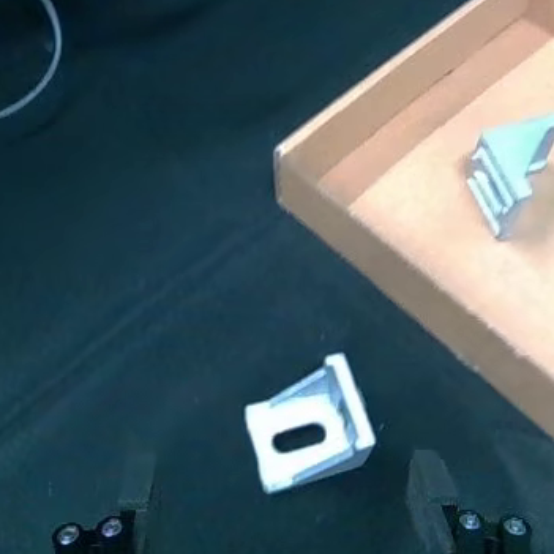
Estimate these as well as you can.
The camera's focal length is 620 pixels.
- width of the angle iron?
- 36 mm
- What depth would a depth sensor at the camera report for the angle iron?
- 251 mm
